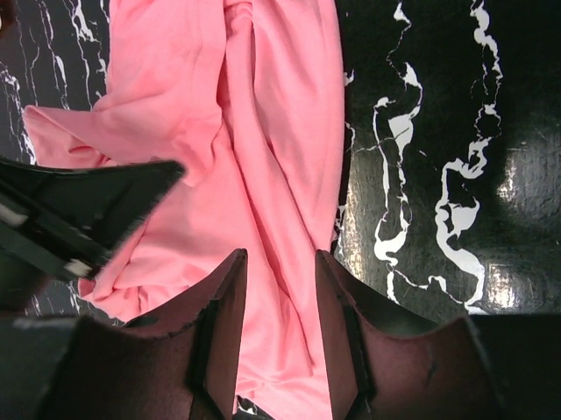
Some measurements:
[request] distance from camera to pixel <99, 171>? [cm]
[reply] about 22.2 cm
[request] distance from camera to pixel <302, 146>? [cm]
[reply] about 23.0 cm
[request] distance from camera to pixel <464, 294>? [cm]
[reply] about 20.8 cm
